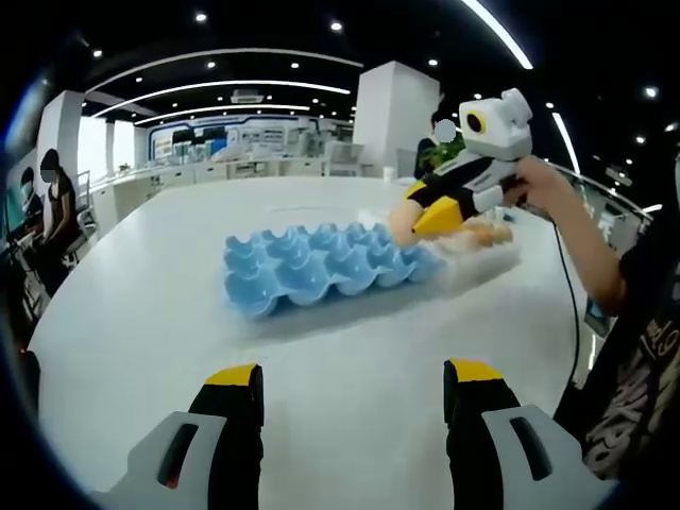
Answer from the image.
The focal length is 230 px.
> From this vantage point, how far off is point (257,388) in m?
0.084
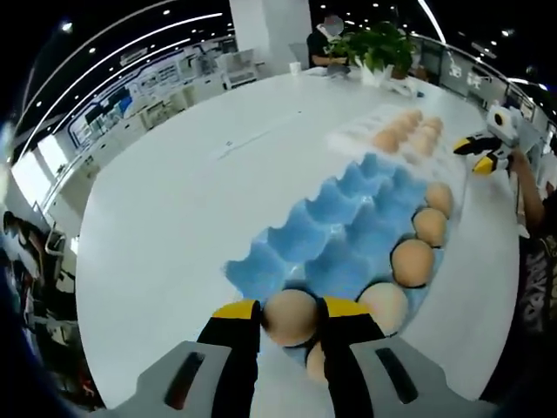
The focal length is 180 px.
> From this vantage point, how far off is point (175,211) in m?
0.252
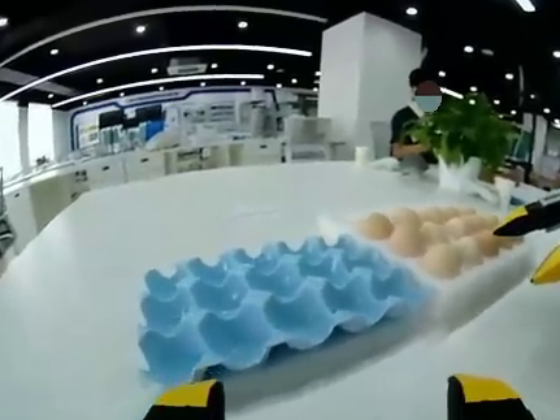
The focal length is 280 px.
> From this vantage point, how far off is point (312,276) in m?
0.214
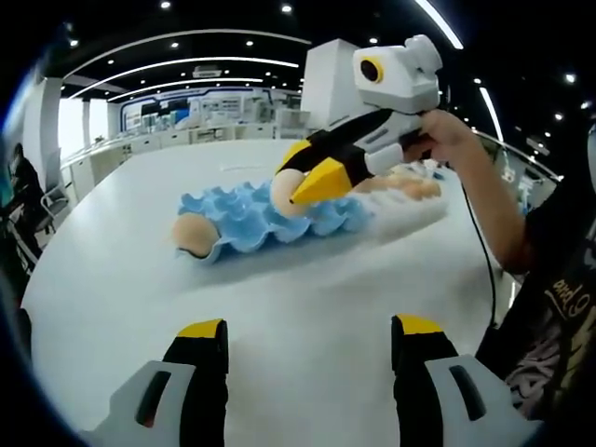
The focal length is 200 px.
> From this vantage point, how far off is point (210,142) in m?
0.851
